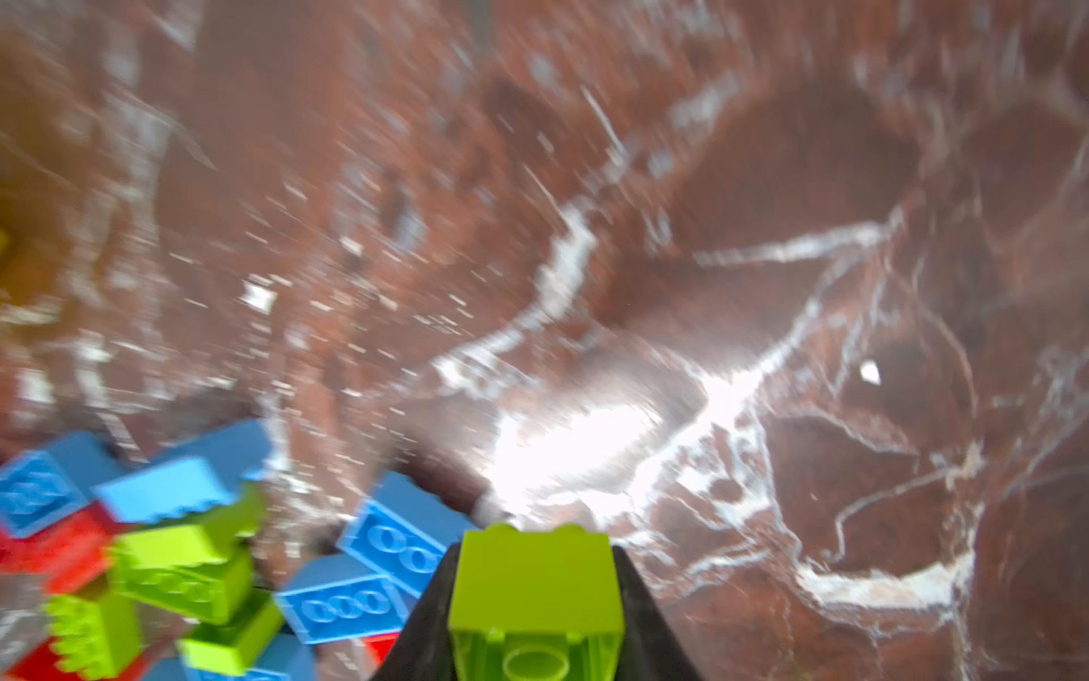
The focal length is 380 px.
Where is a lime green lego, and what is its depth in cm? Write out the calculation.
Pixel: (535, 606)
Edge pixels: (451, 603), (621, 603)
Span in the image = 621 - 451 = 170 px
True span ~ 3.1 cm
Depth = focal length * true span / span in the image = 380 * 3.1 / 170 = 6.9 cm
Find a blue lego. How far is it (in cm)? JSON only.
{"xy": [402, 530], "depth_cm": 16.6}
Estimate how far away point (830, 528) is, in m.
0.157
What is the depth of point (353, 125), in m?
0.139
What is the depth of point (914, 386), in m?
0.136
